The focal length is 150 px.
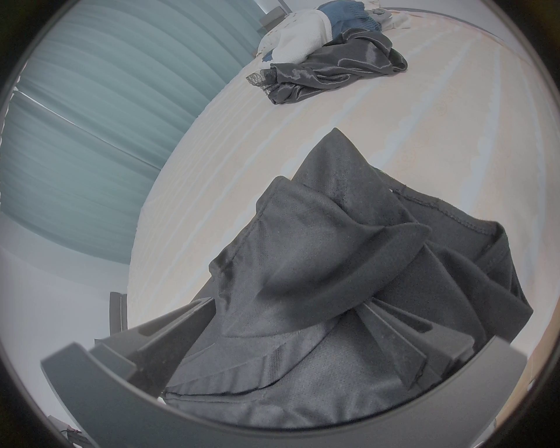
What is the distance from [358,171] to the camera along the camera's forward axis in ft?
0.368

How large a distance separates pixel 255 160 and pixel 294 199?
0.110 meters

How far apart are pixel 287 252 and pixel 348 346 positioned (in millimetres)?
85

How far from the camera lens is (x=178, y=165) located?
527mm

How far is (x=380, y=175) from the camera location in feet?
0.352

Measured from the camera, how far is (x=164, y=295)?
264 mm

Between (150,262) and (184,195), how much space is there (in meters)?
0.276

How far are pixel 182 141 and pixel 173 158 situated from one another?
14.6cm

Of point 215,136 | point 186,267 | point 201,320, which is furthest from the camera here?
point 215,136

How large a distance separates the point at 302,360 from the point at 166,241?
1.301ft

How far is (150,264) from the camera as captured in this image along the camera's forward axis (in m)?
0.386

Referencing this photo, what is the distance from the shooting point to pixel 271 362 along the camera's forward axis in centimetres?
10.2

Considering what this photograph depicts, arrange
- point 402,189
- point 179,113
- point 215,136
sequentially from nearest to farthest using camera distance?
point 402,189 → point 215,136 → point 179,113

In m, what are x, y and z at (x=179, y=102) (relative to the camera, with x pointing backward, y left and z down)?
(-0.866, 0.808, -0.975)

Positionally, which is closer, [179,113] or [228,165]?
[228,165]

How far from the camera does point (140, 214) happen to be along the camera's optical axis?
1.003 metres

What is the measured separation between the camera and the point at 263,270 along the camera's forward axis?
134 mm

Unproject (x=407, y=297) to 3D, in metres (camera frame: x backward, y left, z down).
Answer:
(-0.073, -0.082, 0.047)

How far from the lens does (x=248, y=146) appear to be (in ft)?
0.770

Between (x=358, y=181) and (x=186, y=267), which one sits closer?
(x=358, y=181)

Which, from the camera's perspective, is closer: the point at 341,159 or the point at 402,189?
the point at 402,189

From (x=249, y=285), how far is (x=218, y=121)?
0.501 metres

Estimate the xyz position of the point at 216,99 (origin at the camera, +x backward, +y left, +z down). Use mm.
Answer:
(-654, 354, -690)
